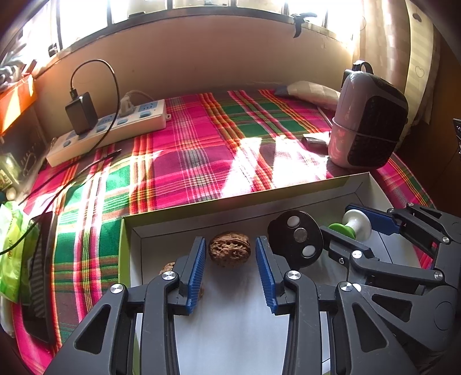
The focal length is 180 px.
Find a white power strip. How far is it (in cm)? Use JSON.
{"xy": [149, 117], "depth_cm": 23.0}
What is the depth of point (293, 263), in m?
0.12
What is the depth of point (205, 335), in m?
0.10
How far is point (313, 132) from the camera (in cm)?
25.8
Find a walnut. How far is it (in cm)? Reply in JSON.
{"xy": [229, 249], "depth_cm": 11.3}
